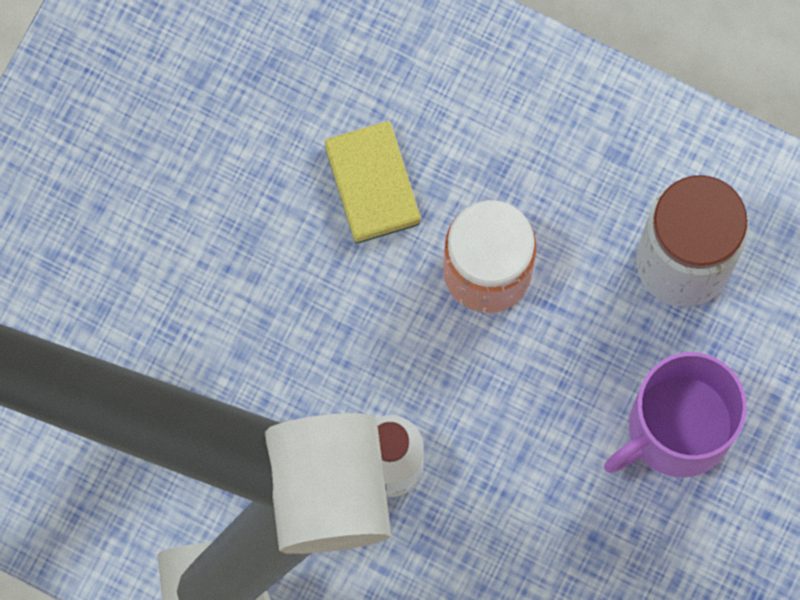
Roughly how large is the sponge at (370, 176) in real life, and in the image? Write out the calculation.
Real size ≈ 9.1 cm
Edge pixels: (356, 130), (388, 234)
Size in pixels = √((388 − 356)² + (234 − 130)²) = 109 px
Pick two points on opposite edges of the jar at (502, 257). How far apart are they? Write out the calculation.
Real size ≈ 7.2 cm
Edge pixels: (444, 254), (534, 259)
Size in pixels = √((534 − 444)² + (259 − 254)²) = 90 px
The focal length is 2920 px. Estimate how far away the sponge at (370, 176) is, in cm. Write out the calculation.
Depth = focal length × real size ÷ size in pixels = 2920 × 9.1 ÷ 109 = 243.8 cm
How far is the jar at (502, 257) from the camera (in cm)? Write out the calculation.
Depth = focal length × real size ÷ size in pixels = 2920 × 7.2 ÷ 90 = 233.6 cm
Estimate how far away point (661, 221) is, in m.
2.27
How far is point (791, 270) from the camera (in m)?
2.41
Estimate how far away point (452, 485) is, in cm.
237.2
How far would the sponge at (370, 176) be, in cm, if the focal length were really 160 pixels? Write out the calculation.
Depth = focal length × real size ÷ size in pixels = 160 × 9.1 ÷ 109 = 13.4 cm
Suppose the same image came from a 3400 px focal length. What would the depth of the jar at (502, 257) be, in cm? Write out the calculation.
Depth = focal length × real size ÷ size in pixels = 3400 × 7.2 ÷ 90 = 272.0 cm
